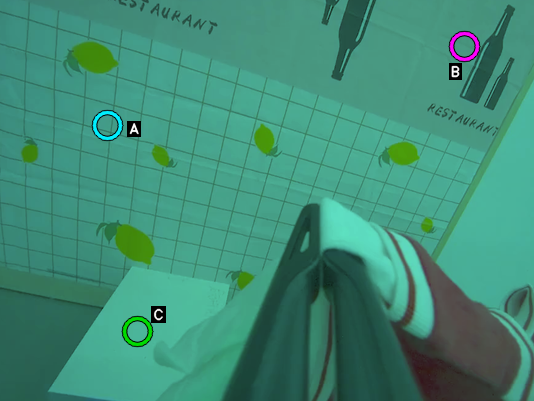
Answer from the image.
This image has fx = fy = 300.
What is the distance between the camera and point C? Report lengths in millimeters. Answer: The scene depth at point C is 573 millimetres.
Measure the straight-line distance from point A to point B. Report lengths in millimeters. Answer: Measured in 3D, the distance from point A to point B is 681 millimetres.
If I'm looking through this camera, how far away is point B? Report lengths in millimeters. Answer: The camera sees point B at a depth of 502 millimetres.
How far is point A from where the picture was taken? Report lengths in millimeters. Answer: Point A lies at roughly 578 millimetres from the camera.
